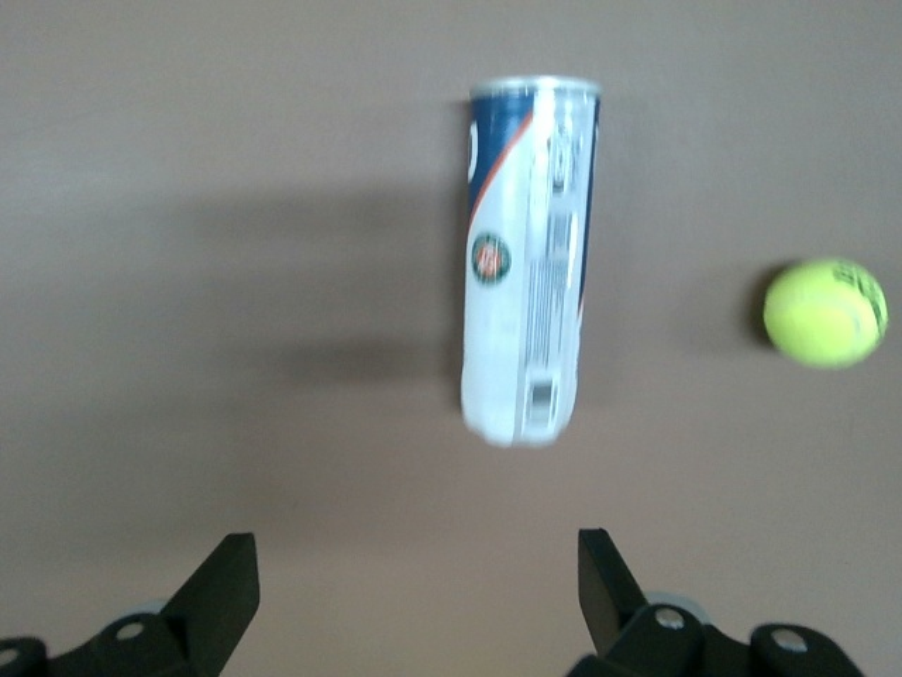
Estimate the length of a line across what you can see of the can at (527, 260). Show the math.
Physical size ≈ 6.8 cm
Edge pixels: (467, 258), (585, 263)
Size in pixels = √((585 − 467)² + (263 − 258)²) = 118 px
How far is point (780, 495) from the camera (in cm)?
42.3
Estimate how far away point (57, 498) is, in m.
0.42
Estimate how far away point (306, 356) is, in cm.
38.8
